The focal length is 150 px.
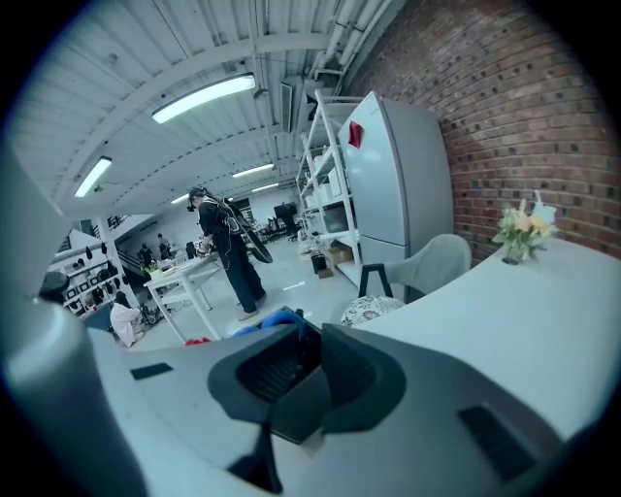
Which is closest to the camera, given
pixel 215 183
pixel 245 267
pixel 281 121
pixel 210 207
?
pixel 210 207

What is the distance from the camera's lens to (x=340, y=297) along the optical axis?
5.182 ft

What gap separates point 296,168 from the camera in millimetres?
4265

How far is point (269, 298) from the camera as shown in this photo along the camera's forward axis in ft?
6.273

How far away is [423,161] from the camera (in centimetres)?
64.0

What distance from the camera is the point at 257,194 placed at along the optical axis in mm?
4215

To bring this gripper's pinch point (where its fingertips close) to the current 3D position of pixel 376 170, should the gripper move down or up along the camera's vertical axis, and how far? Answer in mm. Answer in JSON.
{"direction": "up", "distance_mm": 519}

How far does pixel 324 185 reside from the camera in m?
1.754

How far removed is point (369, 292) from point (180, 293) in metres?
1.813

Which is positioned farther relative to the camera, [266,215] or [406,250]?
[266,215]

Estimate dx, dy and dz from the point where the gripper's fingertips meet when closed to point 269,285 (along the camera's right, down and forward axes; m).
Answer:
(-0.673, 0.504, 2.193)

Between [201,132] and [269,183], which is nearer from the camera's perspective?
[201,132]

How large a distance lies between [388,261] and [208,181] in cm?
537.3

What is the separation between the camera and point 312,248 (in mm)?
3263

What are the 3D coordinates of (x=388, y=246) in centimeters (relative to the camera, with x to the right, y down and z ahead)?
(48.3, -3.4, 85.6)

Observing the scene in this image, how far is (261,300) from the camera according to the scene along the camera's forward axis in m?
1.903

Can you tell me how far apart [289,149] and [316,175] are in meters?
2.797

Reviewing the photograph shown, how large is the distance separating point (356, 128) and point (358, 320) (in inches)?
42.59

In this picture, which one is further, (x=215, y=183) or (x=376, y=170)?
(x=215, y=183)

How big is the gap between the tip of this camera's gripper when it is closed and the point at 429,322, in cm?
26.3

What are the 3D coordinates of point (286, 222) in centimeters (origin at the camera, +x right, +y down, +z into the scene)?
(-74.6, -87.5, 438.5)

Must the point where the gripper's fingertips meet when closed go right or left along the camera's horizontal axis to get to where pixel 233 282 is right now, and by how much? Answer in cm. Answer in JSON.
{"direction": "left", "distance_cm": 83.7}

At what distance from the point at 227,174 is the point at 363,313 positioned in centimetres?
511.7

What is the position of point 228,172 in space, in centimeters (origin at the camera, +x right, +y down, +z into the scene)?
(-261.4, -250.8, 396.2)

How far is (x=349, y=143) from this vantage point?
829mm

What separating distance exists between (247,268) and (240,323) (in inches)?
26.29

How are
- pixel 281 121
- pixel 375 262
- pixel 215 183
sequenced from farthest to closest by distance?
pixel 215 183 → pixel 281 121 → pixel 375 262
